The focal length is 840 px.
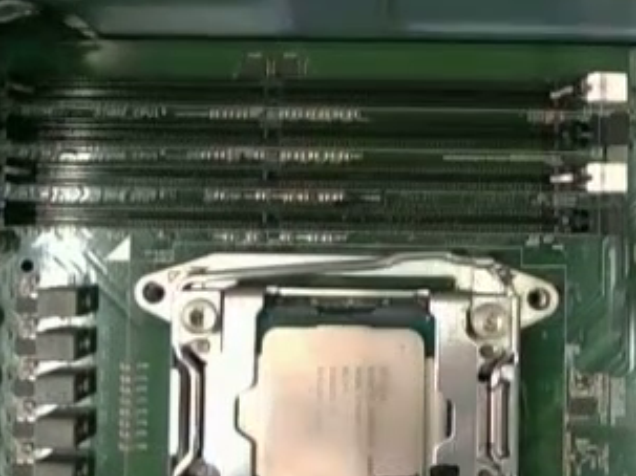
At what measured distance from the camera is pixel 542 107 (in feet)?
0.648

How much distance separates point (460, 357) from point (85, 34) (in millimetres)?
121

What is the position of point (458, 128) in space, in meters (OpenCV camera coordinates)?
(0.034, -0.027, 0.200)

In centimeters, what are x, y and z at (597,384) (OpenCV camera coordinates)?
(6.8, 3.6, 20.2)

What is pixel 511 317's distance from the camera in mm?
198

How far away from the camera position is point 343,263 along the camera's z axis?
202mm

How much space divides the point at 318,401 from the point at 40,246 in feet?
0.256

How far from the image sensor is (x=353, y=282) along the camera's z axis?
20.2 cm

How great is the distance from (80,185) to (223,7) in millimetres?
57

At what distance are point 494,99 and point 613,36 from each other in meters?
0.033

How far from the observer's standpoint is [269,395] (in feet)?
0.654

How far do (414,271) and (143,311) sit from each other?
67 millimetres

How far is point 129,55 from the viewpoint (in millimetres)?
207

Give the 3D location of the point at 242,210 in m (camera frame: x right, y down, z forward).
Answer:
(-0.018, -0.007, 0.204)

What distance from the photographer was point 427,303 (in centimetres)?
19.9

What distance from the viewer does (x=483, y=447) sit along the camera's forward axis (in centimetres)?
19.9

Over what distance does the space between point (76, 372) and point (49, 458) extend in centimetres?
2.2

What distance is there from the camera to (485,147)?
0.200 meters
